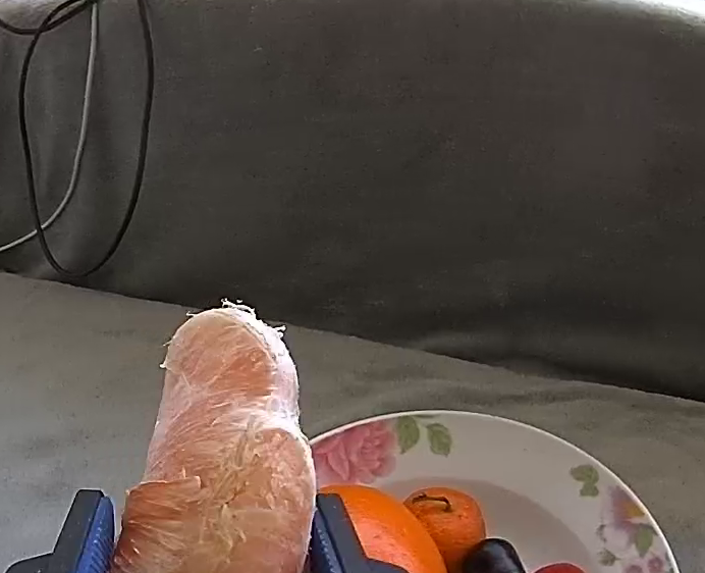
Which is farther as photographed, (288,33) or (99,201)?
(99,201)

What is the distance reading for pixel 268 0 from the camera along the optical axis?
279 millimetres

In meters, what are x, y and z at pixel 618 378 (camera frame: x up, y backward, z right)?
(-0.047, -0.331, 0.153)

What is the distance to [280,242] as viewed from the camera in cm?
35.5

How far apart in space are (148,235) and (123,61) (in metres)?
0.112

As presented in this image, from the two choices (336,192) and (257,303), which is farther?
(257,303)

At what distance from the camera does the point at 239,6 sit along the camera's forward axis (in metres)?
0.284

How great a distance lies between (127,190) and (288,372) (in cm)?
27.6

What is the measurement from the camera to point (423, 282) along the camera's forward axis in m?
0.345

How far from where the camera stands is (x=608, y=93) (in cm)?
26.4

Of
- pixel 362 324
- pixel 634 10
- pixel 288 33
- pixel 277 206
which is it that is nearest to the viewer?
pixel 634 10

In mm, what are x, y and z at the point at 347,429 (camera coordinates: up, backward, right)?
(-57, -251, -1)

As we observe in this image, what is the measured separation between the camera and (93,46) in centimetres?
30.8

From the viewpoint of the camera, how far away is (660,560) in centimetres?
19.8

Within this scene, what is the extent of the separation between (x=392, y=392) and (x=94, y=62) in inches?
9.41

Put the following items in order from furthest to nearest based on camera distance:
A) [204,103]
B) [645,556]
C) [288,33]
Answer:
[204,103] → [288,33] → [645,556]

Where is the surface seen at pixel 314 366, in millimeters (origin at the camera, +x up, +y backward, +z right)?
(-41, -325, -20)

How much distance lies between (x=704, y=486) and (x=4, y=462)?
0.344 m

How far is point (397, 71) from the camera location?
0.936 feet

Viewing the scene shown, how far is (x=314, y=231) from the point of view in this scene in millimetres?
345

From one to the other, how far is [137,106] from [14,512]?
0.224m

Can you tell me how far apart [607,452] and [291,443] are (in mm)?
226

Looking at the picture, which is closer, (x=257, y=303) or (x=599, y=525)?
(x=599, y=525)
